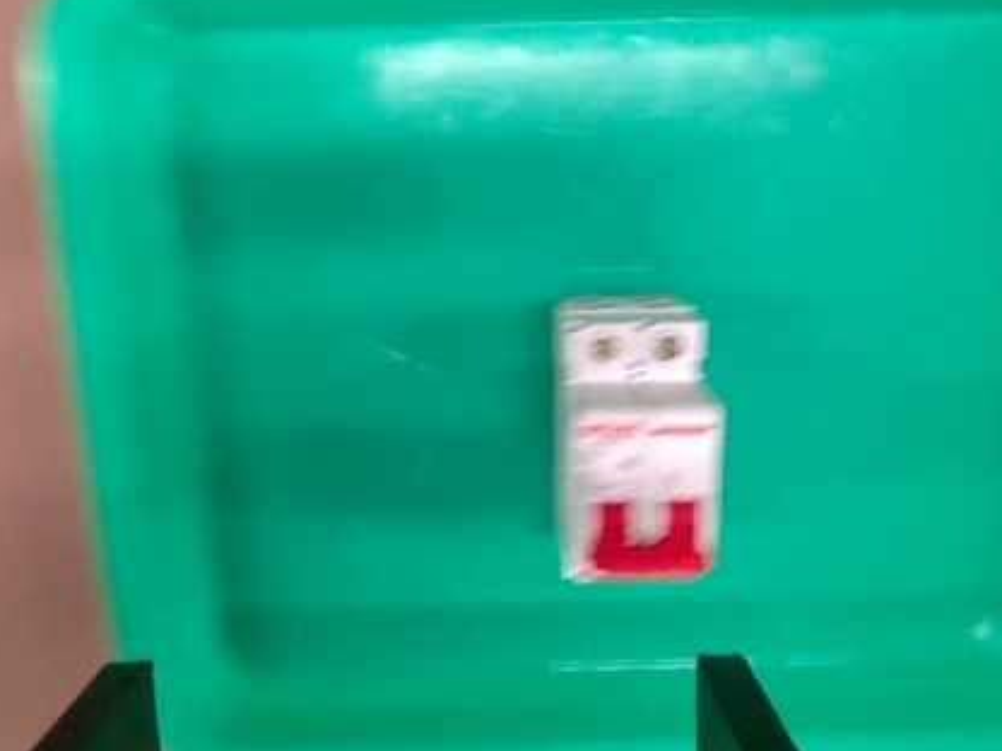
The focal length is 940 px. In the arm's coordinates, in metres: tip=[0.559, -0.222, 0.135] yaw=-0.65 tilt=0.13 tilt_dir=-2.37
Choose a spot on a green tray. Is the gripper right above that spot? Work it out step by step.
Green tray: pixel (266, 477)
Spot straight below the gripper: (458, 411)
Error right in the picture: about -0.064 m
Error up in the picture: about -0.023 m
Picture right, in the arm's axes = (cos(yaw), sin(yaw)) = (cos(-0.65), sin(-0.65)) = (0.796, -0.605)
Picture up, in the arm's axes = (-sin(yaw), cos(yaw)) = (0.605, 0.796)
Move = error right * picture right + error up * picture up = -0.064 * (0.796, -0.605) + (-0.023) * (0.605, 0.796) = (-0.065, 0.020) m
New position = tip + move = (0.559, -0.222) + (-0.065, 0.020) = (0.494, -0.202) m
Distance to move = sqrt((-0.065)^2 + 0.020^2) = 0.068 m
Lined up (within 0.02 m)? 0.068 >= 0.02, so no
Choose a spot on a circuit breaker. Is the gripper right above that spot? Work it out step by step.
Circuit breaker: pixel (637, 439)
Spot straight below the gripper: (458, 411)
Error right in the picture: about 0.048 m
Error up in the picture: about 0.015 m (measured parallel to the ground, though from here the point appears below the landing spot)
Picture right, in the arm's axes = (cos(yaw), sin(yaw)) = (cos(-0.65), sin(-0.65)) = (0.796, -0.605)
Picture up, in the arm's axes = (-sin(yaw), cos(yaw)) = (0.605, 0.796)
Move = error right * picture right + error up * picture up = 0.048 * (0.796, -0.605) + 0.015 * (0.605, 0.796) = (0.047, -0.017) m
New position = tip + move = (0.559, -0.222) + (0.047, -0.017) = (0.606, -0.239) m
Distance to move = sqrt(0.047^2 + (-0.017)^2) = 0.050 m
Lined up (within 0.02 m)? 0.050 >= 0.02, so no
